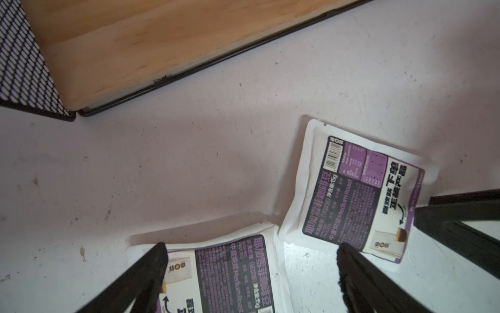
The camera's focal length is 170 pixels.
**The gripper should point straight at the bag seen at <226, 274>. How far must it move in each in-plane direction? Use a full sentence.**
The sideways and vertical offset from the gripper's axis to the bag seen at <226, 274> is 0.7 inches to the left and 2.0 inches down.

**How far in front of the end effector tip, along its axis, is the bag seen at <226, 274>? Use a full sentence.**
The bag seen at <226, 274> lies ahead of the gripper tips, along the gripper axis, by 0.8 inches.

